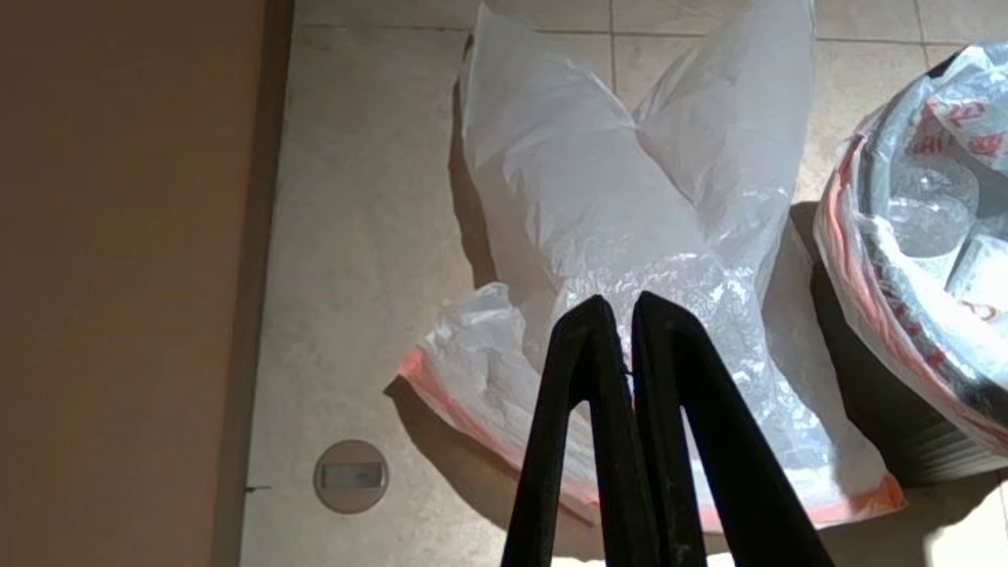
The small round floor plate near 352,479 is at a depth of 30 in.
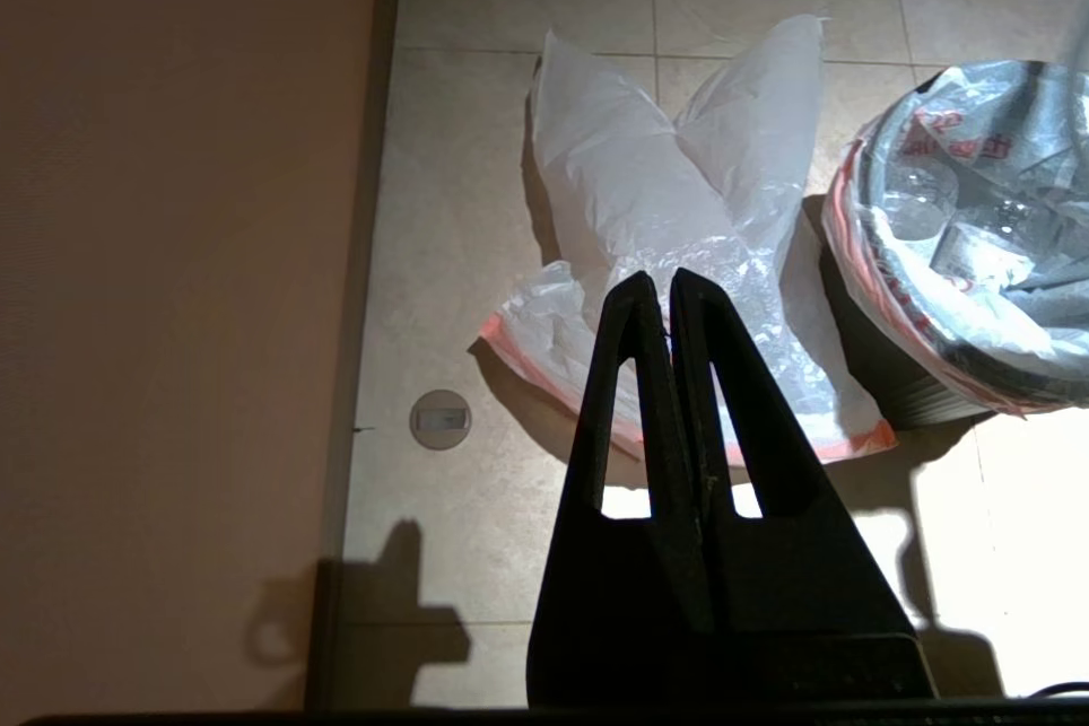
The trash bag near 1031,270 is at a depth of 26 in.
